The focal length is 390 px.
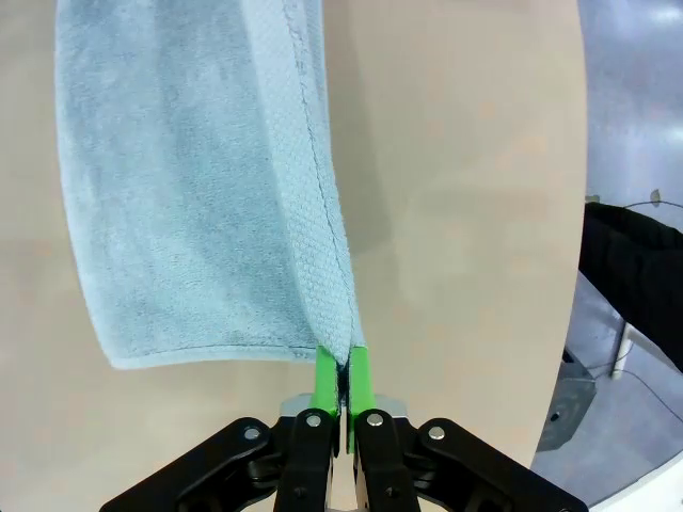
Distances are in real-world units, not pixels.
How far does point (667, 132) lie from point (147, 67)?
6.249 ft

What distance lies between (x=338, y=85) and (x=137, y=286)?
0.153m

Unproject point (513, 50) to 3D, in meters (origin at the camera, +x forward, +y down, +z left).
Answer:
(0.199, -0.133, -0.106)

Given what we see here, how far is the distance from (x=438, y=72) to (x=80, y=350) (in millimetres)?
284

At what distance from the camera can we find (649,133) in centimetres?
118.6

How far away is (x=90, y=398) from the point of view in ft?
0.729

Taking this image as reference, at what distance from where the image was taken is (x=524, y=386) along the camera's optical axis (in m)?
0.273

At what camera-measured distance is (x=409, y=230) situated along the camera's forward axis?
0.222 metres

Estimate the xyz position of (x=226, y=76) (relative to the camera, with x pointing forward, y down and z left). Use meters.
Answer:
(0.168, -0.092, 0.057)

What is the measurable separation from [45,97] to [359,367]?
9.06 inches

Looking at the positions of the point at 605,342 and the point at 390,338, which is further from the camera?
the point at 605,342

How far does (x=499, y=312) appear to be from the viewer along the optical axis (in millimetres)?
248

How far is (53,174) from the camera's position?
0.589 ft

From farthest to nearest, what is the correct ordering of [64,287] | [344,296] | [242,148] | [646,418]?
[646,418]
[64,287]
[242,148]
[344,296]

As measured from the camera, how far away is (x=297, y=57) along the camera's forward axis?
148mm

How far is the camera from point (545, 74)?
0.676 feet

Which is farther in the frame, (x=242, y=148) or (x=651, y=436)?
(x=651, y=436)

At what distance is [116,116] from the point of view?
0.540 ft

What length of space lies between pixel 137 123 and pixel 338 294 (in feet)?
0.440

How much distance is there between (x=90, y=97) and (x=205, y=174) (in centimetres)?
8.5

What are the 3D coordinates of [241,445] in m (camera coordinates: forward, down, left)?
(0.089, 0.046, 0.026)

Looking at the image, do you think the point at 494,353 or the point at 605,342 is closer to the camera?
the point at 494,353

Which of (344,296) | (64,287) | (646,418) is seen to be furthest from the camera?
(646,418)
